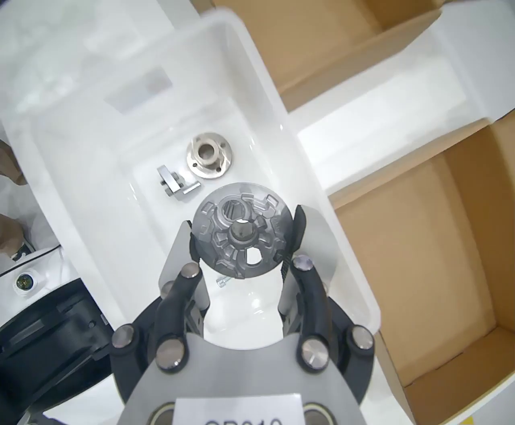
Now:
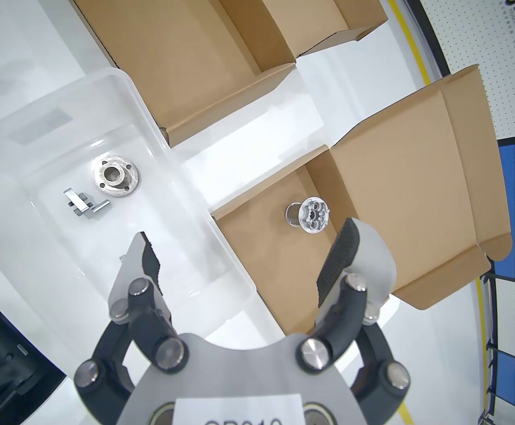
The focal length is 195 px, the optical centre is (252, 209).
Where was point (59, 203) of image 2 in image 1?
[152, 182]
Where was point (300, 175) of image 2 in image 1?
[435, 163]
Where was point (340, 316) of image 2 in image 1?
on the gripper
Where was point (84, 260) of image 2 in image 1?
[170, 245]
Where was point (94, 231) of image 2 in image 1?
[182, 215]
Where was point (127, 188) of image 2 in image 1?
[219, 169]
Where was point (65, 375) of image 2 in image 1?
hidden
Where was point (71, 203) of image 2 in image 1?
[163, 182]
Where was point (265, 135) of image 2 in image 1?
[388, 110]
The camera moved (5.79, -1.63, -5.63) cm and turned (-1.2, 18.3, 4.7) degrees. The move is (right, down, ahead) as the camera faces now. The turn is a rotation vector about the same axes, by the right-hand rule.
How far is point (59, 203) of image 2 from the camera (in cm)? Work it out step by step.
In image 1: (152, 182)
Lens distortion: too large to triangulate
Depth by eye ~ 24.3 cm
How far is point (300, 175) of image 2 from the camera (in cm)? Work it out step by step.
In image 1: (435, 163)
Lens distortion: too large to triangulate
Depth by eye ~ 35.2 cm
